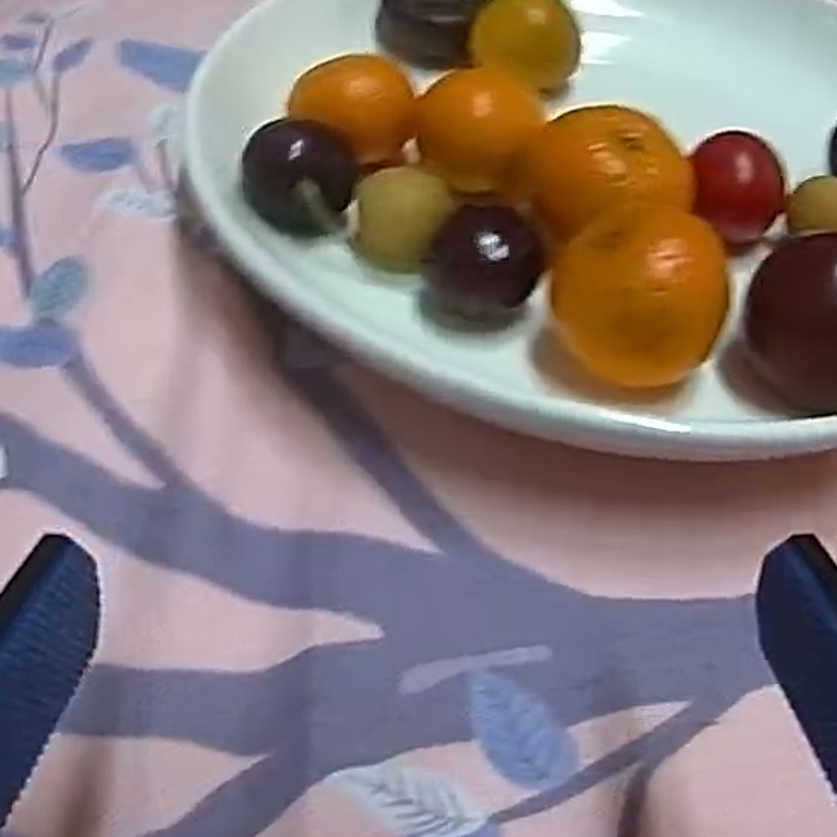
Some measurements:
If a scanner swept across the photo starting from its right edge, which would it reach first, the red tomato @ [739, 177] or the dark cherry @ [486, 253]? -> the red tomato
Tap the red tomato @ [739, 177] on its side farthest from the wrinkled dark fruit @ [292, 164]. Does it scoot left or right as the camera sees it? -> left
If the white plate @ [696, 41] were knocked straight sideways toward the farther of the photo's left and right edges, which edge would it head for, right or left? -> left
